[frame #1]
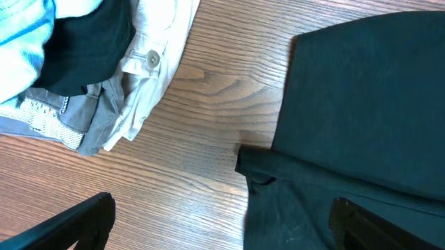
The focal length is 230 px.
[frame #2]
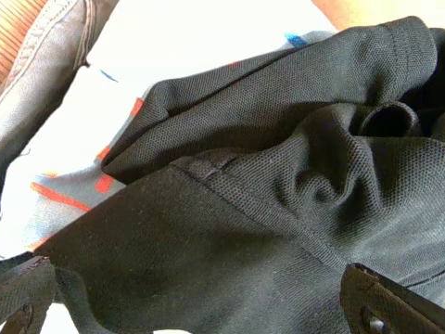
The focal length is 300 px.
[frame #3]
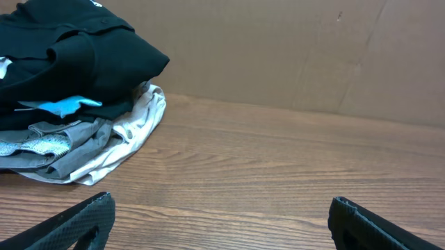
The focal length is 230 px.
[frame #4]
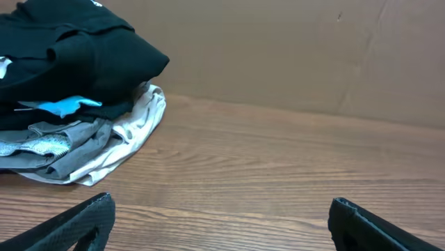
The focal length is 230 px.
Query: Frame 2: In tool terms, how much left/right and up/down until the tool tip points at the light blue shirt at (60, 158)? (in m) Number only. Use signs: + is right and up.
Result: [-0.059, +0.019]
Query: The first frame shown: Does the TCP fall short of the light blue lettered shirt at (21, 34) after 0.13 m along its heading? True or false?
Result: false
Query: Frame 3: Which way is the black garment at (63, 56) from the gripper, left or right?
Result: left
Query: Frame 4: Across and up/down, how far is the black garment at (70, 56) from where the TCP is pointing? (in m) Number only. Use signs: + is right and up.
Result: [-0.181, +0.029]
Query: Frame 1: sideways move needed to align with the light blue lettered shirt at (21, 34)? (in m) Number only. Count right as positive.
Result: -0.113
